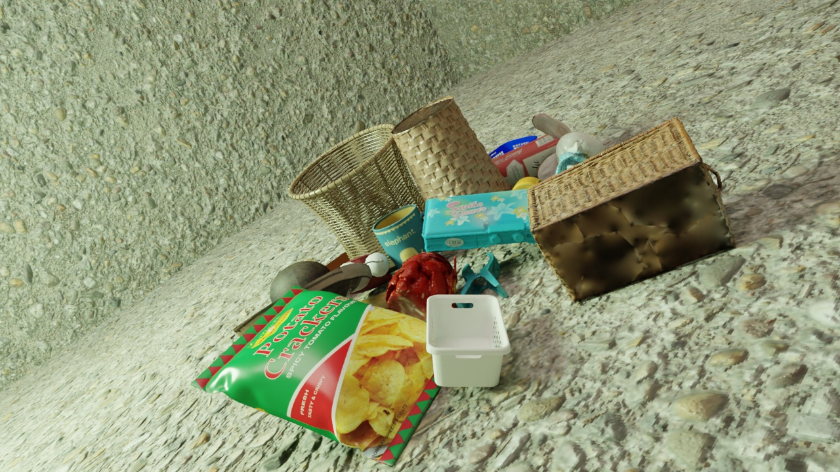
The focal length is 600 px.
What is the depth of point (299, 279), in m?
1.07
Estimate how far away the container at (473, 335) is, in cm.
63.3
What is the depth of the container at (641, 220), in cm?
65.4
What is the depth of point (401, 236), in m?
0.95
